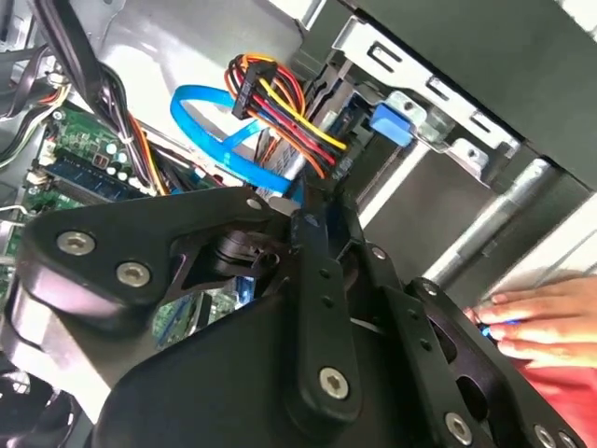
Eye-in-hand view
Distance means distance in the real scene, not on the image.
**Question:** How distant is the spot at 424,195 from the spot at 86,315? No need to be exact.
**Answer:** 0.21 m

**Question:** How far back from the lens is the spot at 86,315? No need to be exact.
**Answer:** 0.06 m

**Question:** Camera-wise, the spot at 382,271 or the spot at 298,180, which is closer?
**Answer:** the spot at 382,271

